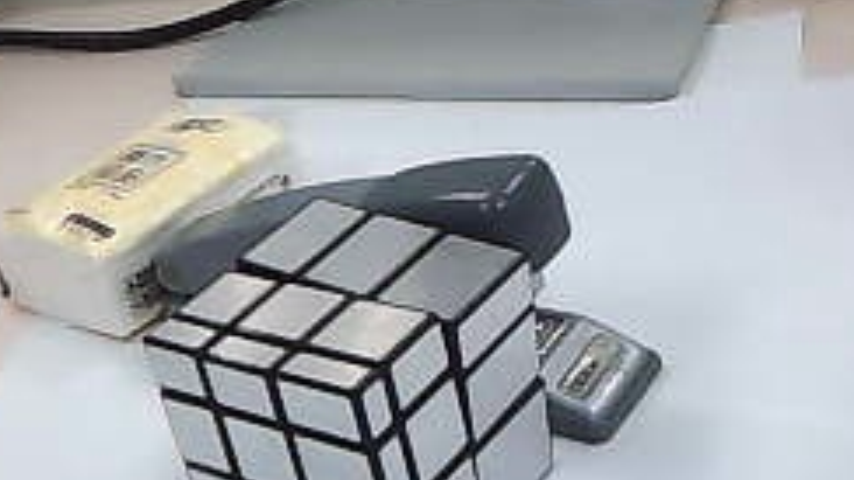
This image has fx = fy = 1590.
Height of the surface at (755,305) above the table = 0.0 inches
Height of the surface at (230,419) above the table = 1.7 inches
